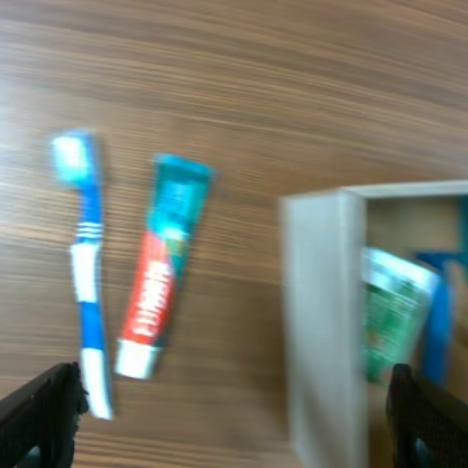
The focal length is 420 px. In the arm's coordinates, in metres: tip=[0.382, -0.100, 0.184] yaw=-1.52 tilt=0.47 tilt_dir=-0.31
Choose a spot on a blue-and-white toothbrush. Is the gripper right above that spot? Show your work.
Blue-and-white toothbrush: at (76, 155)
Where the gripper would land: (184, 276)
Error right in the picture ~ -0.072 m
Error up in the picture ~ 0.081 m
Picture right, in the arm's axes = (cos(yaw), sin(yaw)) = (cos(-1.52), sin(-1.52)) = (0.051, -0.999)
Picture up, in the arm's axes = (-sin(yaw), cos(yaw)) = (0.999, 0.051)
Move = error right * picture right + error up * picture up = -0.072 * (0.051, -0.999) + 0.081 * (0.999, 0.051) = (0.077, 0.076) m
New position = tip + move = (0.382, -0.100) + (0.077, 0.076) = (0.459, -0.024) m
Distance to move = sqrt(0.077**2 + 0.076**2) = 0.108 m
Lined up (within 0.02 m)? 0.108 >= 0.02, so no
